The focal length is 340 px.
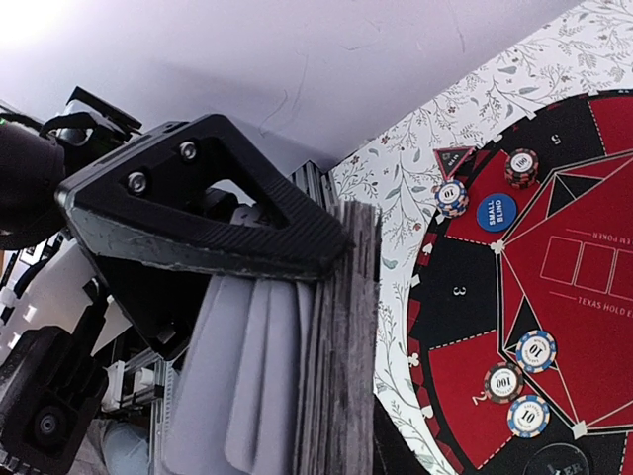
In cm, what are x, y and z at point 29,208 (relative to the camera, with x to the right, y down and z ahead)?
(-14.4, -1.4, 12.4)

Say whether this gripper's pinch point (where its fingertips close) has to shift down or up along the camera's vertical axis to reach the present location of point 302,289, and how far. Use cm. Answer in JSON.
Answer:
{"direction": "up", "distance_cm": 4.0}

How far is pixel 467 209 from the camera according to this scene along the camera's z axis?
373 mm

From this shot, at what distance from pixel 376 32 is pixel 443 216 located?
31.8 centimetres

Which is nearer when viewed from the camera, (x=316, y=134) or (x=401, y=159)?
(x=401, y=159)

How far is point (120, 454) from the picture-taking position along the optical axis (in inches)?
24.81

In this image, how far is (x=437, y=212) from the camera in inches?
15.84

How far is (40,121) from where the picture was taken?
496 mm

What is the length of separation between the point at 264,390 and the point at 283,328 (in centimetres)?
1.5

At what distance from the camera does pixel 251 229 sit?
0.267ft

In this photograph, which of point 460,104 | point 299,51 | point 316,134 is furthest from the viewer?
point 316,134

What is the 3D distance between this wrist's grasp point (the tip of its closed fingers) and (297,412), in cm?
3.6

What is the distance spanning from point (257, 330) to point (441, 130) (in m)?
0.47

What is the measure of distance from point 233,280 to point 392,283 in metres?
0.35

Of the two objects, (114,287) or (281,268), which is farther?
(114,287)

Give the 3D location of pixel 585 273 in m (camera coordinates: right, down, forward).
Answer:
(0.253, 0.036, 0.249)

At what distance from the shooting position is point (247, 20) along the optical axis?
44.0cm

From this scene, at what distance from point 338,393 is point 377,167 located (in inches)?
18.98

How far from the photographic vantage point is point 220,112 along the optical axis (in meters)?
0.56

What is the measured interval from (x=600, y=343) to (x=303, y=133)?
1.844ft

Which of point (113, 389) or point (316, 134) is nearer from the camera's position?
point (316, 134)

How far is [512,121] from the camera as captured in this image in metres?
0.38

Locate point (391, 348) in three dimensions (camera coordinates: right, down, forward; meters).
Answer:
(0.084, 0.130, 0.367)

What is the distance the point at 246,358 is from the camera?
2.69 inches

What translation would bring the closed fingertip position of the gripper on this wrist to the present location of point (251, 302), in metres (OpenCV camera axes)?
(-0.017, -0.036, -0.015)

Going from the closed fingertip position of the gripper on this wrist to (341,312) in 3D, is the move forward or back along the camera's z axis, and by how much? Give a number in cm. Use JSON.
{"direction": "back", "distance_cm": 1.8}

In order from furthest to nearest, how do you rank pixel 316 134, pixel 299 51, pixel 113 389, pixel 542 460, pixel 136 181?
pixel 113 389
pixel 316 134
pixel 299 51
pixel 542 460
pixel 136 181
